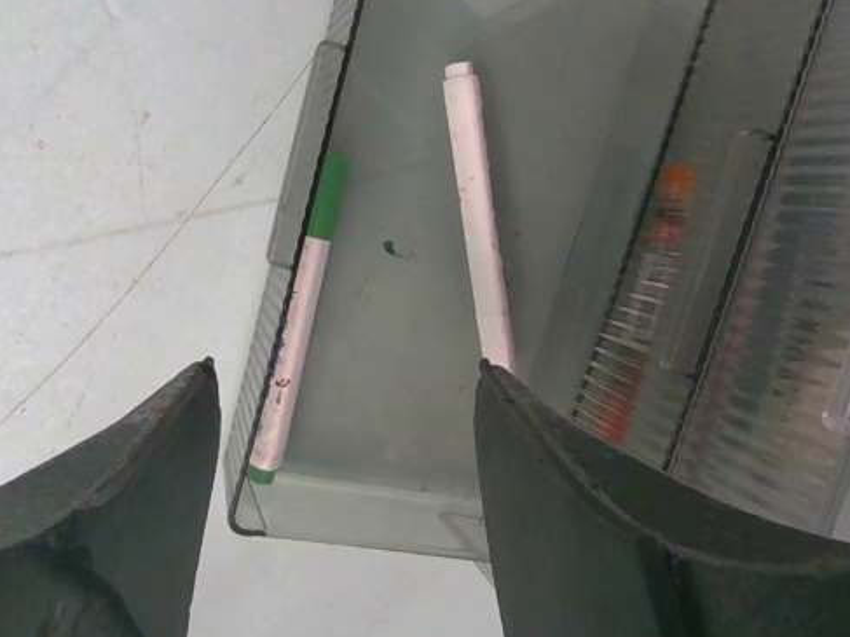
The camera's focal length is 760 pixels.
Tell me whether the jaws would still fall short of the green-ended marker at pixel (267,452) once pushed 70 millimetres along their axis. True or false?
false
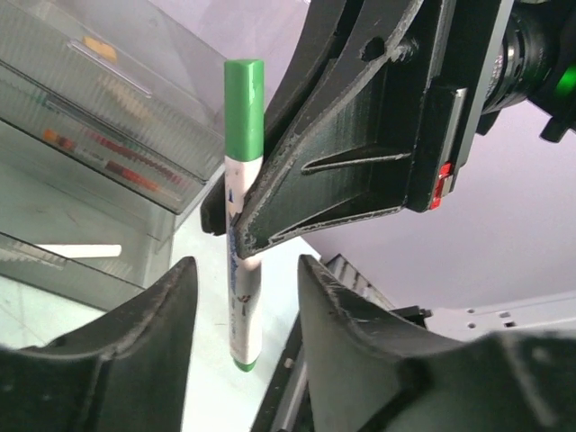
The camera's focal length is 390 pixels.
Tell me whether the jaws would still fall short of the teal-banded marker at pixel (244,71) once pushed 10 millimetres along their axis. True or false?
true
